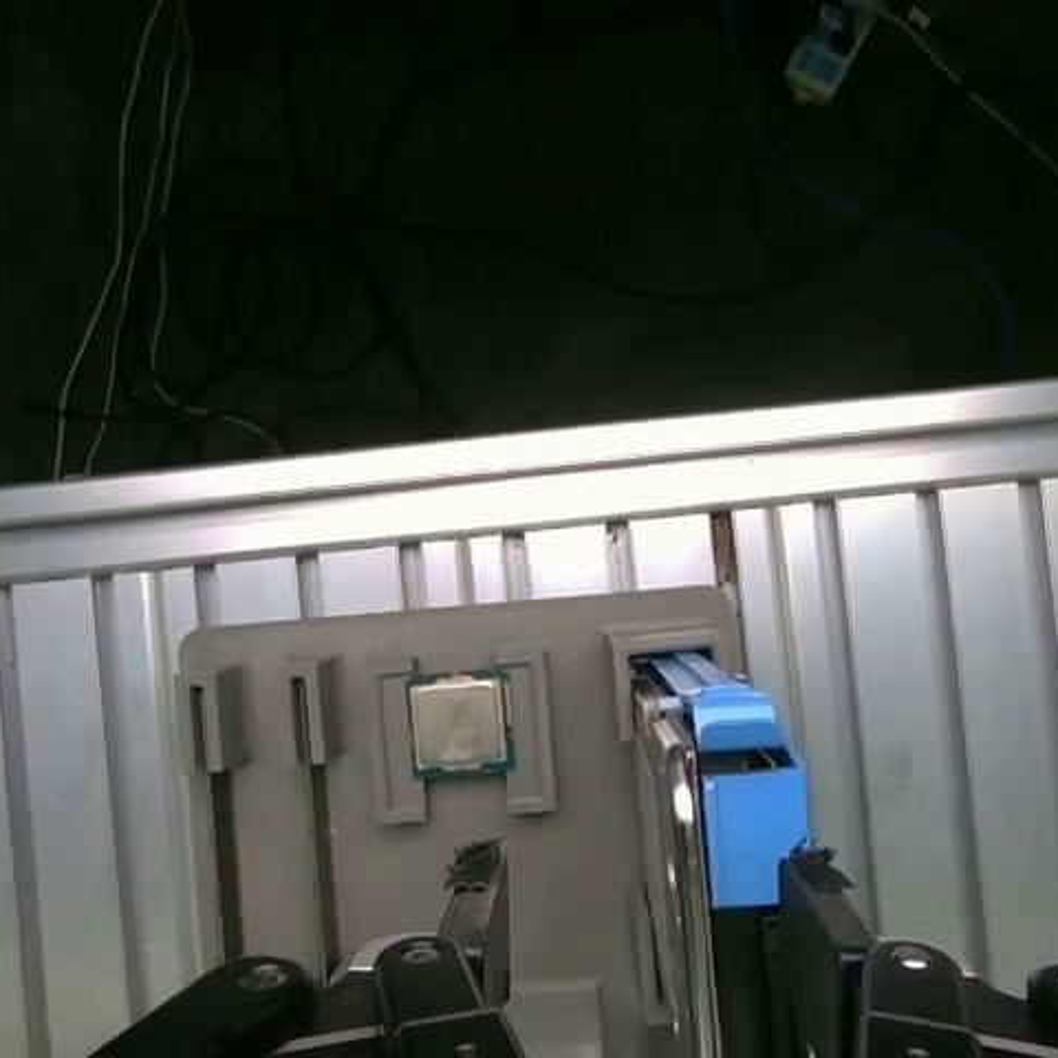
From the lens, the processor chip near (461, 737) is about 0.312 metres away.
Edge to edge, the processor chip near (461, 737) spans 0.034 metres.
